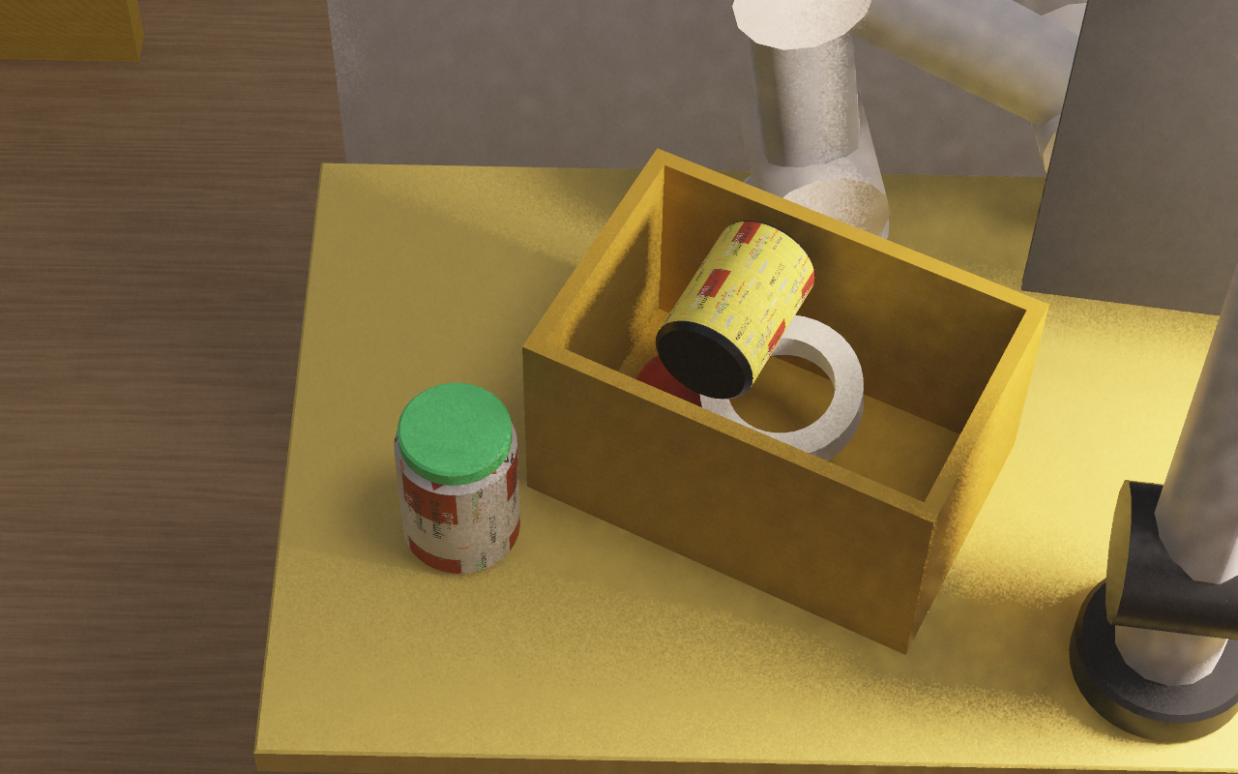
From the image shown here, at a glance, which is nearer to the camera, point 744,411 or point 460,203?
point 744,411

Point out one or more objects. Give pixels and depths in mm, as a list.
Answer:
- can (735,310): 1664 mm

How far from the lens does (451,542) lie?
1.706 metres

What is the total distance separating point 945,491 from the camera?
1.588 metres

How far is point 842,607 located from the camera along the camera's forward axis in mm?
1704

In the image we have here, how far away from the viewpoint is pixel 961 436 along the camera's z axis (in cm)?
161.3

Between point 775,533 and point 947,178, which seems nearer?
point 775,533

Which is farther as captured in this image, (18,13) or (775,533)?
(18,13)

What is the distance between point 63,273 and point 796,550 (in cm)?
152.6

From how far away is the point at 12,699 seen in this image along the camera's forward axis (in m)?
2.623

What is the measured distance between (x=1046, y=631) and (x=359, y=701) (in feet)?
1.577

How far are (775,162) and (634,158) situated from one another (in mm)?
437

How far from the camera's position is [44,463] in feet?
9.184

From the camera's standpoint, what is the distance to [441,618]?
5.658ft

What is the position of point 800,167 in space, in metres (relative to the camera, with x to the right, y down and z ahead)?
(0.132, -0.160, 1.793)

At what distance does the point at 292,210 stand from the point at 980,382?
1439 mm

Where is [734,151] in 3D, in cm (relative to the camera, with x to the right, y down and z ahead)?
(10.4, -21.2, 222.0)

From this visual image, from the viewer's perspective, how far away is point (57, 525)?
108.30 inches
